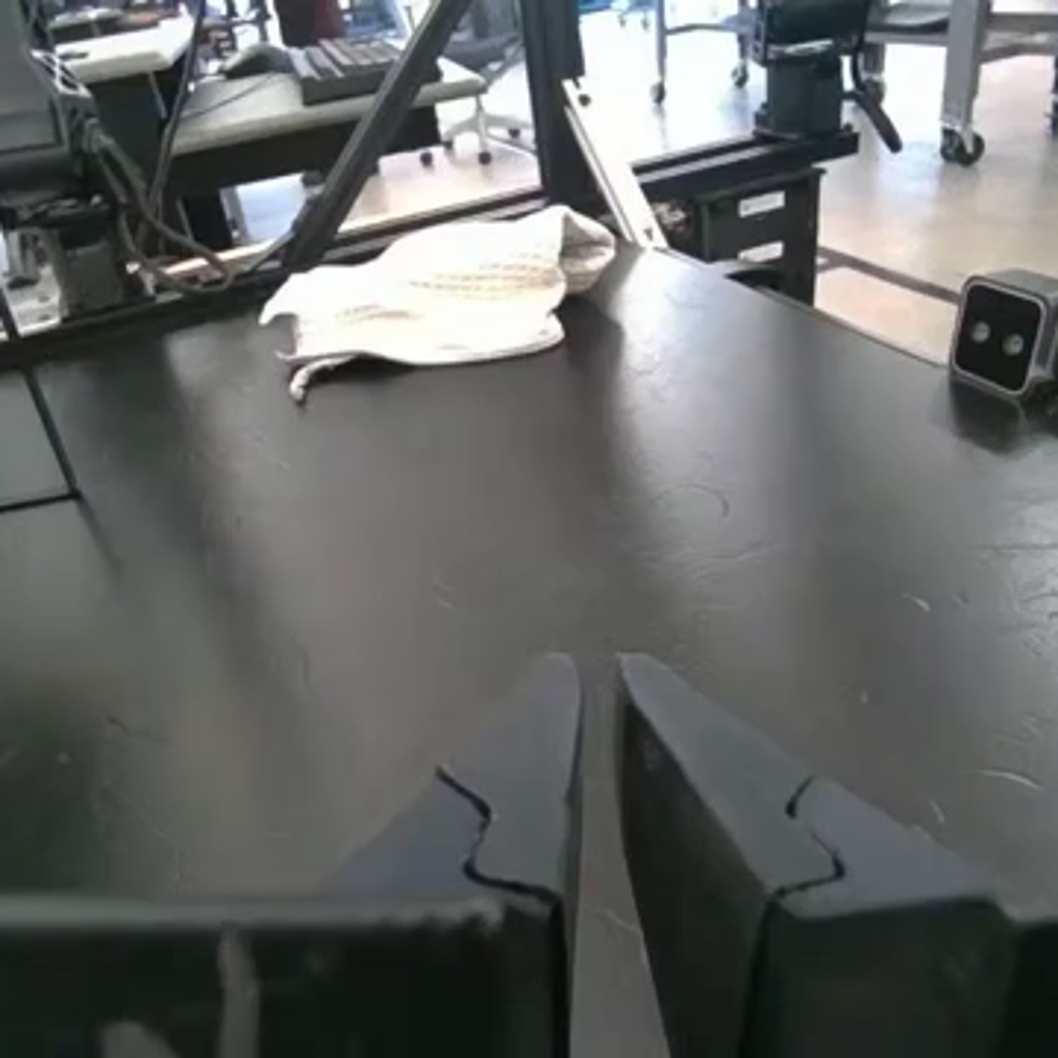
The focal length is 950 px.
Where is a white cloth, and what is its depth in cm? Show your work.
Pixel: (454, 298)
Edge pixels: (294, 328), (605, 265)
Size in pixels = sqrt((605 - 294)^2 + (328 - 265)^2) = 317 px
True size ≈ 19.4 cm
Distance = focal length * true size / size in pixels = 950 * 19.4 / 317 = 58.1 cm
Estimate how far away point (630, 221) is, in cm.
70.8
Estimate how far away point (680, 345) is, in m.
0.521
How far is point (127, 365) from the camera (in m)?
0.617
